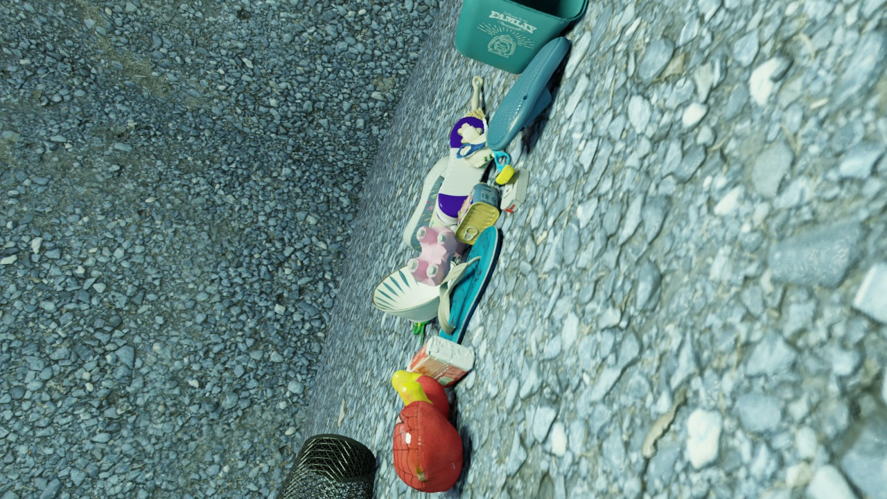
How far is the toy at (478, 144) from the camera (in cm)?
120.2
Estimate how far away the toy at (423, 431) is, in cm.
92.3
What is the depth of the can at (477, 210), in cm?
112.0
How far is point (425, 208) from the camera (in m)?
1.40
